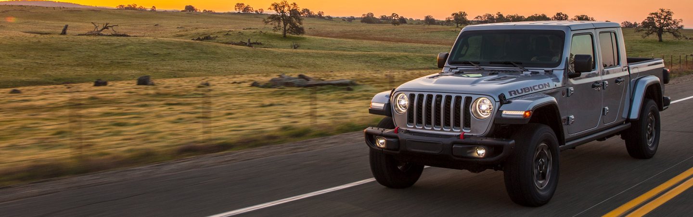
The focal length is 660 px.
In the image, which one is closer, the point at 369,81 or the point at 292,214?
the point at 292,214

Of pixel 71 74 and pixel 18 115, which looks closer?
pixel 18 115

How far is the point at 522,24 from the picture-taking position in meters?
7.69

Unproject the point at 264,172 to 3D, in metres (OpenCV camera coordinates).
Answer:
(-1.02, 0.80, 8.26)

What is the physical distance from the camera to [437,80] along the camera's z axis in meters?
6.63

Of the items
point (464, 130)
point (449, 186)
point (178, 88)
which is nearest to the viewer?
point (464, 130)

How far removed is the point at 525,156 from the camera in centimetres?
595

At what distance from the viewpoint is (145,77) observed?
84.3ft

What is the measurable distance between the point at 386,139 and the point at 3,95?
62.4ft

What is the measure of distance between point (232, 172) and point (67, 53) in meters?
42.5

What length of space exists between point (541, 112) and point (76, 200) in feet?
15.9

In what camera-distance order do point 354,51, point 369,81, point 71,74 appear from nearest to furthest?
1. point 369,81
2. point 71,74
3. point 354,51

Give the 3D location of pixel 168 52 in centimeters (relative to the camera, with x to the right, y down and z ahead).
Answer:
(-1360, -424, 5047)

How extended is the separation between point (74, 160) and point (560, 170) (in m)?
6.84

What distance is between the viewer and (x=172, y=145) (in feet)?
37.3

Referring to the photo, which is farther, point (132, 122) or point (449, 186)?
point (132, 122)

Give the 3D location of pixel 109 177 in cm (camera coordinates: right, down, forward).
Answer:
(-292, 85, 818)

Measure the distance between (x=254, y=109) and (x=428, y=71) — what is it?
22233 mm

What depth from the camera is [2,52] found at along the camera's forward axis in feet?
146

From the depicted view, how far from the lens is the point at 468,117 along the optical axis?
6.06m

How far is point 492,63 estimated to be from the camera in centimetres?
744

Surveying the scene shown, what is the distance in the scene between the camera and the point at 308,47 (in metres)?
70.6

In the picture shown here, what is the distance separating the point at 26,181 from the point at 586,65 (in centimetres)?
673
